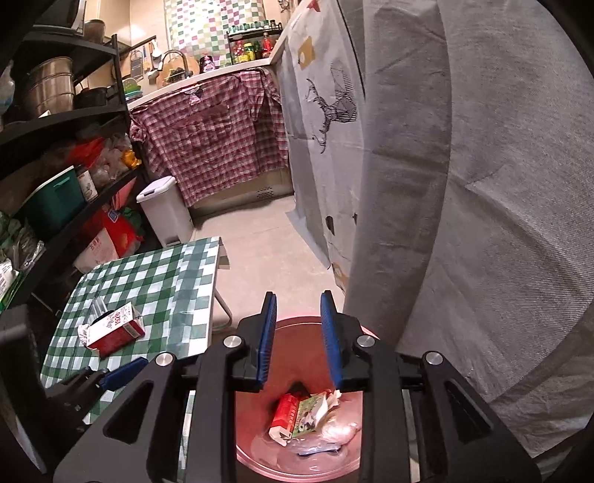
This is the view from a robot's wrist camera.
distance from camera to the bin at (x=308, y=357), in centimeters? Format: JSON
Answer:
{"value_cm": 37}
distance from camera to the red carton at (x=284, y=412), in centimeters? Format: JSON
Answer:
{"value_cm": 35}
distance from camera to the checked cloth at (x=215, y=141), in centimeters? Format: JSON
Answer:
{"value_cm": 105}
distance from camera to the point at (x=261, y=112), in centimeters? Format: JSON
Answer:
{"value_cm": 100}
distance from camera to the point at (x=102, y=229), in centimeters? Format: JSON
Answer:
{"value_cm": 68}
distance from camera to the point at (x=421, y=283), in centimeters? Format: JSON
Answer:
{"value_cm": 27}
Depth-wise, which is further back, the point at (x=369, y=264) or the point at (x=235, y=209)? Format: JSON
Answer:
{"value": "point at (x=235, y=209)"}
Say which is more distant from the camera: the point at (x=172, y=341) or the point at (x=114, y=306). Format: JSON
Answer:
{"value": "point at (x=114, y=306)"}
